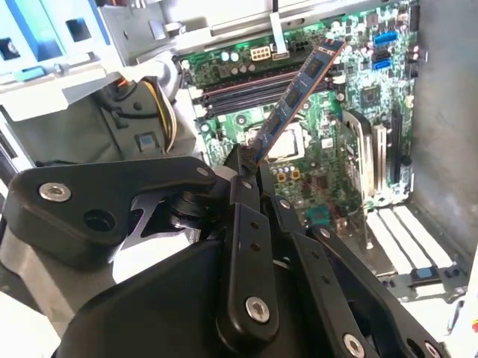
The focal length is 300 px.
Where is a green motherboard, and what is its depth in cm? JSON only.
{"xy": [332, 165], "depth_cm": 37.1}
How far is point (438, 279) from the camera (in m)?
0.290
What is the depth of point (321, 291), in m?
0.075
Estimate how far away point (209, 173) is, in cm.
11.3
